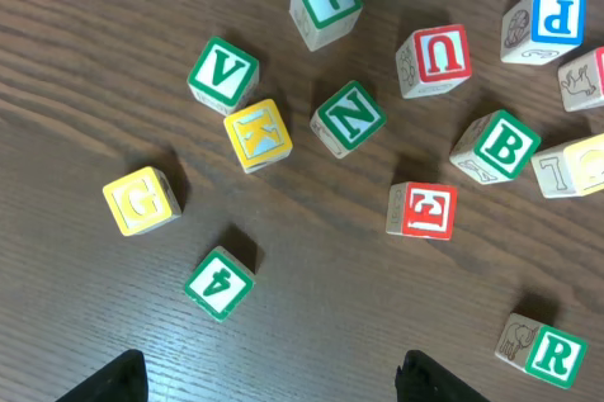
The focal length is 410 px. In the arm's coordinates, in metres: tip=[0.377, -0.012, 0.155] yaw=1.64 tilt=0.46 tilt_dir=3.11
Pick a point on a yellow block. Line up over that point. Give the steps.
Yellow block: pixel (591, 154)
Where the gripper would land: (255, 290)
Gap right in the image ≈ 0.191 m
Gap up in the image ≈ 0.079 m
Image right, in the arm's axes = (cos(yaw), sin(yaw)) = (cos(1.64), sin(1.64)) = (-0.069, 0.998)
Image up, in the arm's axes = (-sin(yaw), cos(yaw)) = (-0.998, -0.069)
Move = gap right × image right + gap up × image up = 0.191 × (-0.069, 0.998) + 0.079 × (-0.998, -0.069) = (-0.092, 0.185) m
Target = tip + move = (0.377, -0.012) + (-0.092, 0.185) = (0.285, 0.173) m
Length of the move = √((-0.092)² + 0.185²) = 0.207 m
Lined up before moving (within 0.02 m)? 0.207 ≥ 0.02, so no
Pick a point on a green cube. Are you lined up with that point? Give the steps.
Green cube: pixel (220, 284)
Where the gripper would land: (255, 290)
Gap right in the image ≈ -0.019 m
Gap up in the image ≈ 0.003 m
Image right, in the arm's axes = (cos(yaw), sin(yaw)) = (cos(1.64), sin(1.64)) = (-0.069, 0.998)
Image up, in the arm's axes = (-sin(yaw), cos(yaw)) = (-0.998, -0.069)
Move = gap right × image right + gap up × image up = -0.019 × (-0.069, 0.998) + 0.003 × (-0.998, -0.069) = (-0.002, -0.019) m
Target = tip + move = (0.377, -0.012) + (-0.002, -0.019) = (0.375, -0.031) m
Length of the move = √((-0.002)² + (-0.019)²) = 0.019 m
Lined up (within 0.02 m)? 0.019 < 0.02, so yes
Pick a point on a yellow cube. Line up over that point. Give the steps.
Yellow cube: pixel (256, 128)
Where the gripper would land: (255, 290)
Gap right in the image ≈ 0.000 m
Gap up in the image ≈ 0.089 m
Image right, in the arm's axes = (cos(yaw), sin(yaw)) = (cos(1.64), sin(1.64)) = (-0.069, 0.998)
Image up, in the arm's axes = (-sin(yaw), cos(yaw)) = (-0.998, -0.069)
Move = gap right × image right + gap up × image up = 0.000 × (-0.069, 0.998) + 0.089 × (-0.998, -0.069) = (-0.089, -0.006) m
Target = tip + move = (0.377, -0.012) + (-0.089, -0.006) = (0.288, -0.018) m
Length of the move = √((-0.089)² + (-0.006)²) = 0.089 m
Lined up before moving (within 0.02 m)? 0.089 ≥ 0.02, so no
